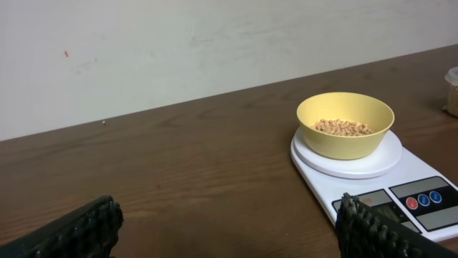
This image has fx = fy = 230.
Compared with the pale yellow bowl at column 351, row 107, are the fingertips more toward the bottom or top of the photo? Bottom.
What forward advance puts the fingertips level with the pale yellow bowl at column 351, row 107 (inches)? 10.0 inches.
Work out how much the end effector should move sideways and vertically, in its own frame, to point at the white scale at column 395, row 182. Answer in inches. Right by 7.8 inches and down by 4.2 inches.
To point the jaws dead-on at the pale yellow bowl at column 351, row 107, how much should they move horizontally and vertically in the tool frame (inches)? Right by 7.1 inches and down by 2.0 inches.
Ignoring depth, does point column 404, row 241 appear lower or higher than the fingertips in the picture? Lower.
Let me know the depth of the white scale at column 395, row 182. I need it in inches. 10.9 inches.
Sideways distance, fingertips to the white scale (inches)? Right by 7.8 inches.
